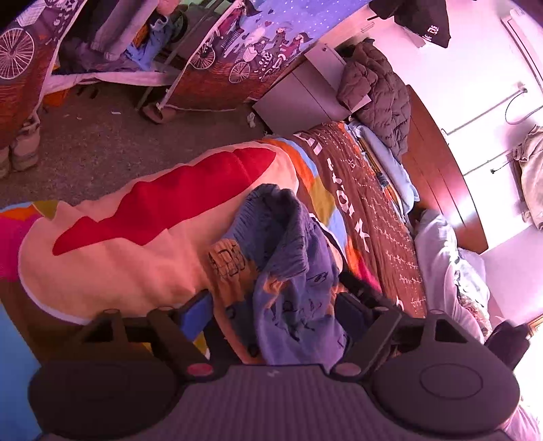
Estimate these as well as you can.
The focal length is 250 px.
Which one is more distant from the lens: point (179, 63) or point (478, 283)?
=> Point (478, 283), by depth.
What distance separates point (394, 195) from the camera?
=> Looks like 131.9 cm.
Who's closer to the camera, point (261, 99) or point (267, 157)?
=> Point (267, 157) is nearer.
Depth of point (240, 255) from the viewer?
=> The camera is 15.5 cm from point (240, 255).
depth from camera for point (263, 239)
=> It's roughly 17.8 cm from the lens.
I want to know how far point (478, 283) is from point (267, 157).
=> About 161.2 cm.
